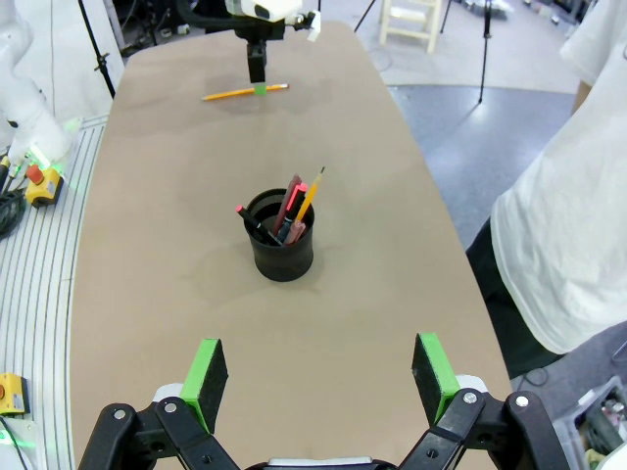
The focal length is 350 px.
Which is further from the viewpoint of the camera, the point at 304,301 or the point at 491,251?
the point at 491,251

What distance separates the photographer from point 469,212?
5.599 ft

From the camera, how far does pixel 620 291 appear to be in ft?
1.252

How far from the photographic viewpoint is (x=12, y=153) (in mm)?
668

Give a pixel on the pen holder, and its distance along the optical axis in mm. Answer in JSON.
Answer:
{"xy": [282, 250], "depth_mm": 408}

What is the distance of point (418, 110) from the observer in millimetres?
2088

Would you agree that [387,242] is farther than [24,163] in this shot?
No

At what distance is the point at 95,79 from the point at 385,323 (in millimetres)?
2062

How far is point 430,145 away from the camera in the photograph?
193.5cm

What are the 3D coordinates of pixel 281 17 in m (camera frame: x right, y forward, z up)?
(-0.050, 0.470, 0.352)

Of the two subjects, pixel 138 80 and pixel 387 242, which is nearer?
pixel 387 242

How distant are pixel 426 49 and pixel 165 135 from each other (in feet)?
8.606

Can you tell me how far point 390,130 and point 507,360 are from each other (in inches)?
20.95

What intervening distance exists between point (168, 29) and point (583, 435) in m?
3.743

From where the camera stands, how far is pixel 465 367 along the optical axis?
42.0 centimetres

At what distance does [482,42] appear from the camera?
8.771ft

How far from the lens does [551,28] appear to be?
10.398 ft

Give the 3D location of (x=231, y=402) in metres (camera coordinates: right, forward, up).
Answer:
(-0.101, 0.398, -0.193)

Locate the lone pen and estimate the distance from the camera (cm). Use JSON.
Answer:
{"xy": [246, 93], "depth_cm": 67.4}
